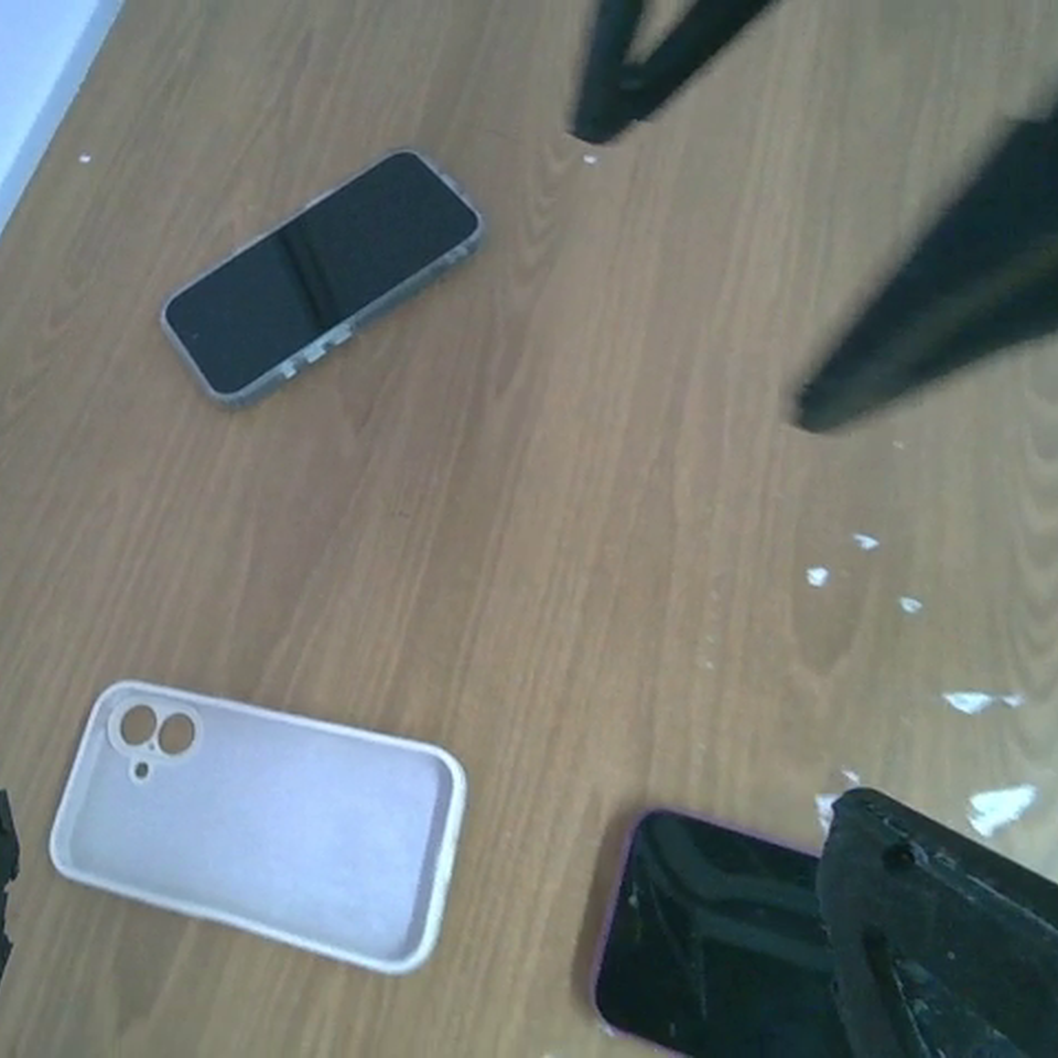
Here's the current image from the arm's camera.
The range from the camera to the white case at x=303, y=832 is 314 mm.
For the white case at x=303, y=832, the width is 76 mm.
